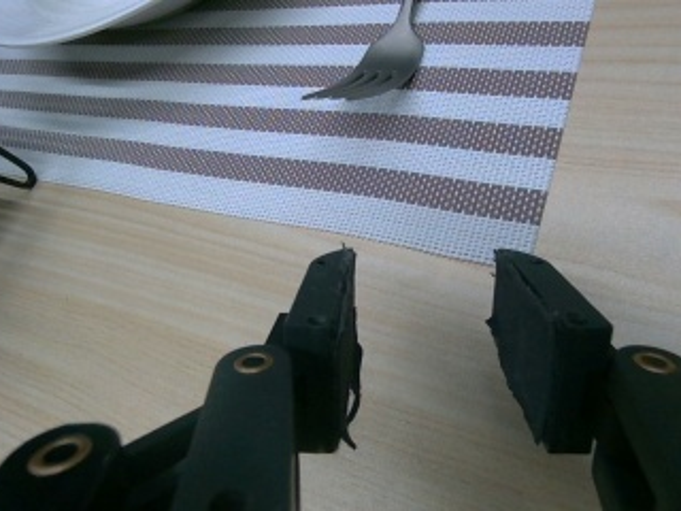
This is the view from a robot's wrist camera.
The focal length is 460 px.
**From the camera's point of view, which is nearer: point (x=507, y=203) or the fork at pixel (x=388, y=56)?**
point (x=507, y=203)

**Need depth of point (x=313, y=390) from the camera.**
0.074 meters

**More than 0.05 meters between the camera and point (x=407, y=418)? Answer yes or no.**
yes

